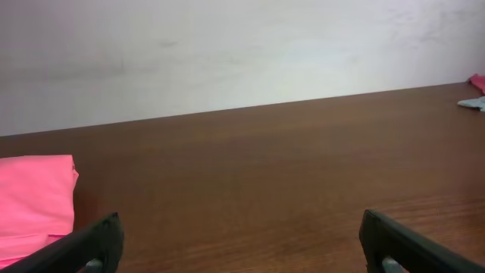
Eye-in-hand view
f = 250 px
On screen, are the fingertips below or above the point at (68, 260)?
above
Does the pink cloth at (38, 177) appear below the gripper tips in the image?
no
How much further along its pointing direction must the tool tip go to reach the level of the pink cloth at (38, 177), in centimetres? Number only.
19.3
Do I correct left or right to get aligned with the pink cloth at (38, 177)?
left
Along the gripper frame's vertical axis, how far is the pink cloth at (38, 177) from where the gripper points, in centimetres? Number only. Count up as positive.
-11.8
